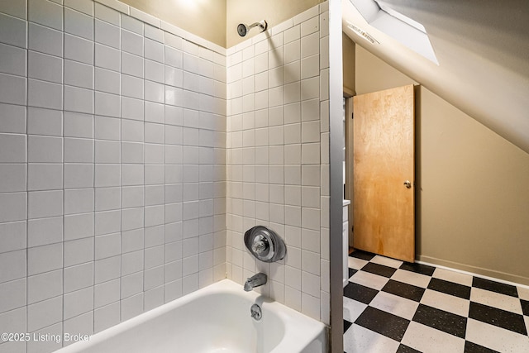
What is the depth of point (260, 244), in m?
1.31
